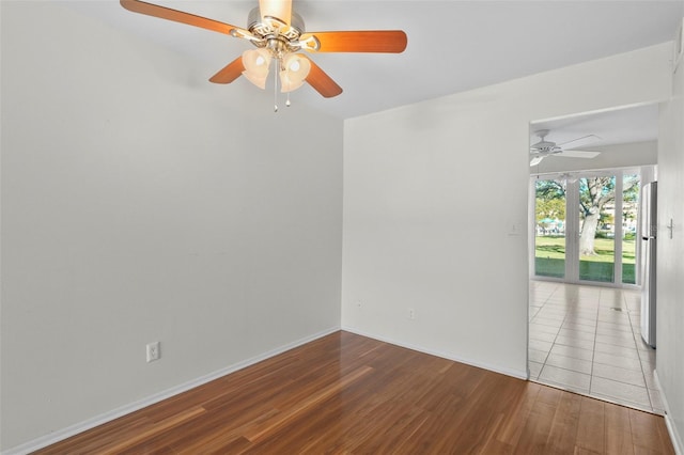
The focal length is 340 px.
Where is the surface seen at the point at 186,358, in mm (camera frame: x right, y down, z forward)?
(-1204, 1013, 2598)

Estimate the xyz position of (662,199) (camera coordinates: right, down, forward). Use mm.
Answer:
(2344, -207, 2457)

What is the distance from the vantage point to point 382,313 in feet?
12.3

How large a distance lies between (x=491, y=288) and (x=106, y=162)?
10.3ft

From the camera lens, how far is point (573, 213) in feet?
23.1

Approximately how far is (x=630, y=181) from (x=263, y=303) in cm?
722

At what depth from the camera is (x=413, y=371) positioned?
2.95m

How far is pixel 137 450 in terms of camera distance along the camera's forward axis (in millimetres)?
1903

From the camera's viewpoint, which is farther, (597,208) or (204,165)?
(597,208)

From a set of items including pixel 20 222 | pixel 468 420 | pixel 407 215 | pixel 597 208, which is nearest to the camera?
pixel 20 222

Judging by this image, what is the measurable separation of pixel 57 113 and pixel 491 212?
128 inches

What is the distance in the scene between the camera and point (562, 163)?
6.30m

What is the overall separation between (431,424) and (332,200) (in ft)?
8.11

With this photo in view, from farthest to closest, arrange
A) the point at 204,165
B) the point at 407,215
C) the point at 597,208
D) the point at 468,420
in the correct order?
1. the point at 597,208
2. the point at 407,215
3. the point at 204,165
4. the point at 468,420

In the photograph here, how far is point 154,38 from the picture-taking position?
7.58 feet

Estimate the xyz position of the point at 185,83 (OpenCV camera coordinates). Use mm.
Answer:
(-1188, -1091, 2547)

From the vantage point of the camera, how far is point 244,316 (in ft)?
9.84

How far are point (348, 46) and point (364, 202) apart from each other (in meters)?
2.35

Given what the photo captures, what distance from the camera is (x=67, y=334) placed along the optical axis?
2018 millimetres

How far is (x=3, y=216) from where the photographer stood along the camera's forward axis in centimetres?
180

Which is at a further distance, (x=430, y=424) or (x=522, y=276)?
(x=522, y=276)

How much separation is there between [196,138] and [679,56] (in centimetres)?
321

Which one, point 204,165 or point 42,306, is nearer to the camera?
point 42,306
